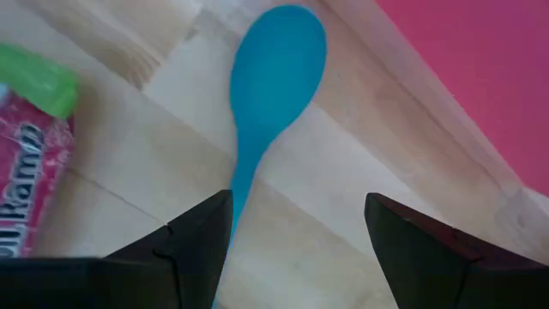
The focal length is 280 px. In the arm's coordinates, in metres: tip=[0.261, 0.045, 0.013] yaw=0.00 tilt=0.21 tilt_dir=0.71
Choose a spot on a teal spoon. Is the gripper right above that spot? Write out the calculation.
Teal spoon: at (280, 54)
Going straight down, the gripper lands at: (287, 181)
Offset right in the picture ≈ -0.005 m
Offset up in the picture ≈ 0.058 m
Picture right, in the arm's axes = (cos(yaw), sin(yaw)) = (cos(0.00), sin(0.00)) = (1.000, 0.000)
Picture up, in the arm's axes = (-sin(yaw), cos(yaw)) = (0.000, 1.000)
Move = offset right · picture right + offset up · picture up = -0.005 · (1.000, 0.000) + 0.058 · (0.000, 1.000) = (-0.005, 0.058) m
Target = tip + move = (0.261, 0.045) + (-0.005, 0.058) = (0.256, 0.103) m
Length of the move = √((-0.005)² + 0.058²) = 0.058 m
Lined up (within 0.02 m)? 0.058 ≥ 0.02, so no
